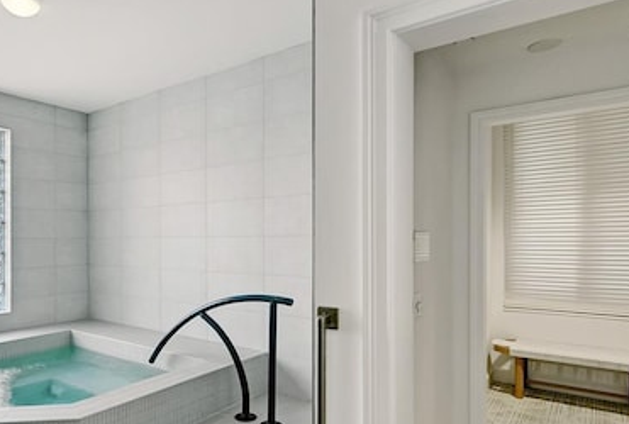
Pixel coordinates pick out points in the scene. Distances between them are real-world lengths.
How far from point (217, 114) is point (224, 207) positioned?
0.85 metres

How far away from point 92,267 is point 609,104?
15.8 feet

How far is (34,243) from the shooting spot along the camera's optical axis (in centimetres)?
444

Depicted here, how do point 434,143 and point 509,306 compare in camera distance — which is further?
point 509,306

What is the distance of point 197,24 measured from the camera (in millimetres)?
3231

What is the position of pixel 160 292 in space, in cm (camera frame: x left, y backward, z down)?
(157, -440, 81)

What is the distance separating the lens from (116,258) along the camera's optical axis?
15.6 feet

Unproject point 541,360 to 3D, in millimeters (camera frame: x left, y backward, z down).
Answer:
(-1951, -4454, 1334)

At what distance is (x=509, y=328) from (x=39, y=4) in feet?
15.9

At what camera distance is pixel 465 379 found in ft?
8.56

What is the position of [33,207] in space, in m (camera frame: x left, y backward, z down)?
(3.00, -4.45, -0.05)

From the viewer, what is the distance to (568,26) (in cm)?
231

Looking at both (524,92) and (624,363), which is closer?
(524,92)

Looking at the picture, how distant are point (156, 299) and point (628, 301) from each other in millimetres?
4223

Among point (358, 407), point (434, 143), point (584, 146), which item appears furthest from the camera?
point (584, 146)

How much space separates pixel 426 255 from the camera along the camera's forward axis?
2136 millimetres

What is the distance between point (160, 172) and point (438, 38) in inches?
139

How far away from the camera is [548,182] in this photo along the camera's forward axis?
4808 millimetres

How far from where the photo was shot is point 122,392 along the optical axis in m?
2.48

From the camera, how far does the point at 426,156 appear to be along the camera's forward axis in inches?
89.3

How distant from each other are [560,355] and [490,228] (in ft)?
4.19

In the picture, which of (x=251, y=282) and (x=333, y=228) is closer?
(x=333, y=228)

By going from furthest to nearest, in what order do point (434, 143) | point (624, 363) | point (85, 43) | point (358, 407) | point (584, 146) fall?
1. point (584, 146)
2. point (624, 363)
3. point (85, 43)
4. point (434, 143)
5. point (358, 407)
